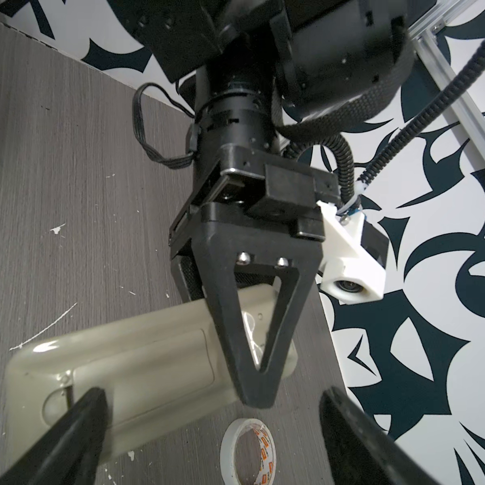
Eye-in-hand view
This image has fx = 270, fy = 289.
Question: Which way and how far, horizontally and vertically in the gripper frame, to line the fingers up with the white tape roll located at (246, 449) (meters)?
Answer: right: 0.051 m / down: 0.364 m

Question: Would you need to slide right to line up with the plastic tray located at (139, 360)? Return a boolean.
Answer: false

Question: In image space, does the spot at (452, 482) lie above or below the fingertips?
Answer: below

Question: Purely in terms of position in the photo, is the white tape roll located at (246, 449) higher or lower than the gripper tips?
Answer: lower

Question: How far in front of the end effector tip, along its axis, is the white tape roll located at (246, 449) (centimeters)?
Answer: approximately 18.0 cm

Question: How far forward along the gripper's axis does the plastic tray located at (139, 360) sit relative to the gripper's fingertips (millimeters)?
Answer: approximately 21 mm

